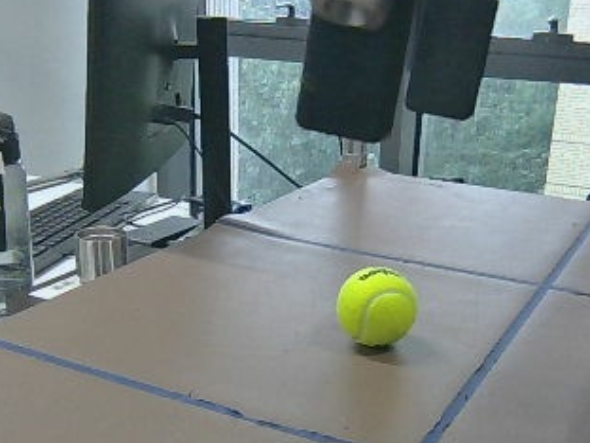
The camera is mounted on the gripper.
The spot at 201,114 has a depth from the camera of 1221 mm.
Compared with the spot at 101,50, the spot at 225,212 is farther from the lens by 278 mm.
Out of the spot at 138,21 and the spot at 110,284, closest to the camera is the spot at 110,284.
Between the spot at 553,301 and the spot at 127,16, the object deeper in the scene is the spot at 127,16.
